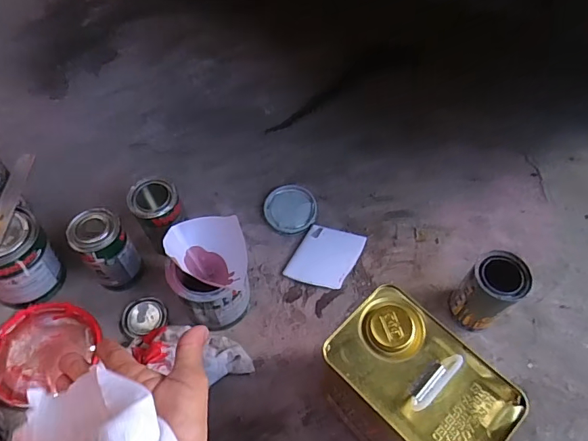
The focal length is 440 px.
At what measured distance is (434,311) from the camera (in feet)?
2.225

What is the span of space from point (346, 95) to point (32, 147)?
0.599m

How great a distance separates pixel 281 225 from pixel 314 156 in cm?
15.8

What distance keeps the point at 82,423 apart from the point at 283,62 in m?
0.780

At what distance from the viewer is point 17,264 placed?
0.612 m

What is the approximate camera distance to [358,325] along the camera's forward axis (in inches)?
16.83

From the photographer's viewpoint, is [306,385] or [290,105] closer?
[306,385]

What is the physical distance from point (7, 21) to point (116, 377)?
1.007m

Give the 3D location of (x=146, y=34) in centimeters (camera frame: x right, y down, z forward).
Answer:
(-32.2, -40.5, 95.8)

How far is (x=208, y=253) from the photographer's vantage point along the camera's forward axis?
23.99 inches

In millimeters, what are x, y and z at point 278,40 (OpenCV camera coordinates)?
(-32, -373, 911)

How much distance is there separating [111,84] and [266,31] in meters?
0.338

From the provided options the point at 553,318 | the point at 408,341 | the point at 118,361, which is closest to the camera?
the point at 118,361

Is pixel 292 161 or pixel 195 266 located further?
pixel 292 161

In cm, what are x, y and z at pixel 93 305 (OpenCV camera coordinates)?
(-31.2, 13.2, 68.4)

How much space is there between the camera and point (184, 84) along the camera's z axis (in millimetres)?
900

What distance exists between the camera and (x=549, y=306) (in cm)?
68.0

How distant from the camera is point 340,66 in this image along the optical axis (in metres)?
0.865

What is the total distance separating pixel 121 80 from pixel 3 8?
37.9cm

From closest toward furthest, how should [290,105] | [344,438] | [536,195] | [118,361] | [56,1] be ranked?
1. [118,361]
2. [344,438]
3. [536,195]
4. [290,105]
5. [56,1]

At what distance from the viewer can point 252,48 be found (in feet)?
3.105

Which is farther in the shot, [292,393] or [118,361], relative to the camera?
[292,393]

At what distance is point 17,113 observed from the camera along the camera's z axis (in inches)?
33.56
